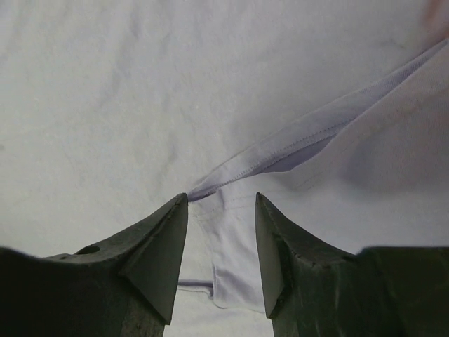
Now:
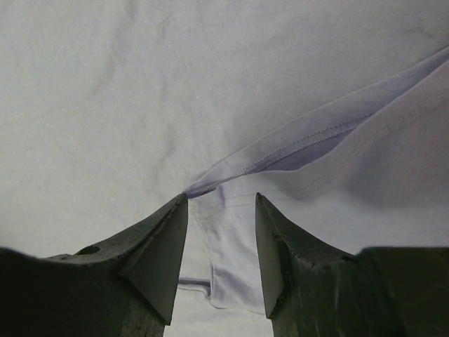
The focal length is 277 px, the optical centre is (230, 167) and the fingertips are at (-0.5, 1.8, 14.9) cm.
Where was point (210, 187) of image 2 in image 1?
[210, 190]
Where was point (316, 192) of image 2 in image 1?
[309, 191]
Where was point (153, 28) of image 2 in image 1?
[155, 45]
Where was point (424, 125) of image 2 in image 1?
[404, 126]
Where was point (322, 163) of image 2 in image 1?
[312, 164]
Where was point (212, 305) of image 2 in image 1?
[215, 305]
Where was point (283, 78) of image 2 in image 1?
[275, 88]
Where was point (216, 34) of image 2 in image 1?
[213, 49]
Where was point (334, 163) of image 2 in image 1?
[323, 164]
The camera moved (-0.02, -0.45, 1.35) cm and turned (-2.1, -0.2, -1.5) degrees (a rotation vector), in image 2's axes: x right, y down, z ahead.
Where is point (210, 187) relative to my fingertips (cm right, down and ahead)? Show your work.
Same point in image 1: (210, 190)
Lens distortion: small
With the camera's turn undone = (210, 190) rotated by (2.1, 0.2, 1.5) degrees = (211, 179)
Parallax in y = 179 - 187 = -8 px, too small to triangulate
Depth ≈ 19.8 cm
Right of the camera = (x - centre x) * depth / focal length = (210 - 230) * 19.8 / 277 = -1.4 cm
Down from the camera = (y - centre y) * depth / focal length = (187 - 167) * 19.8 / 277 = 1.4 cm
From the fingertips = (right, down, depth) - fingertips = (-1.4, 1.4, 19.8) - (-0.5, 1.8, 14.9) = (-0.9, -0.4, 4.9) cm
Between the fingers? no
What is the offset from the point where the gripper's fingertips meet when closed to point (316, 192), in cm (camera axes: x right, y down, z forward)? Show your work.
Same point in image 1: (309, 191)
Lens distortion: small
With the camera's turn undone = (309, 191) rotated by (2.1, 0.2, 1.5) degrees = (309, 183)
Parallax in y = 183 - 192 = -9 px, too small to triangulate
Depth ≈ 17.0 cm
Right of the camera = (x - centre x) * depth / focal length = (316 - 230) * 17.0 / 277 = 5.3 cm
Down from the camera = (y - centre y) * depth / focal length = (192 - 167) * 17.0 / 277 = 1.5 cm
From the fingertips = (right, down, depth) - fingertips = (5.3, 1.5, 17.0) - (-0.5, 1.8, 14.9) = (5.8, -0.3, 2.1) cm
Between the fingers? no
